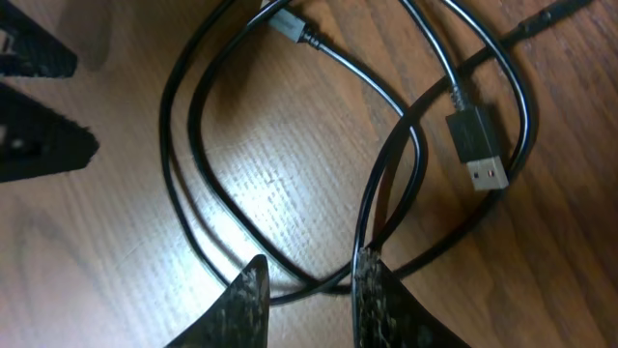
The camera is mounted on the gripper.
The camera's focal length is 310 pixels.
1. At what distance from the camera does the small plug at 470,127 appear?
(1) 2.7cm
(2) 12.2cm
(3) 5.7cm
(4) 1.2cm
2
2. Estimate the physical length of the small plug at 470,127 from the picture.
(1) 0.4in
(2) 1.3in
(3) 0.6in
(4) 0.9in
2
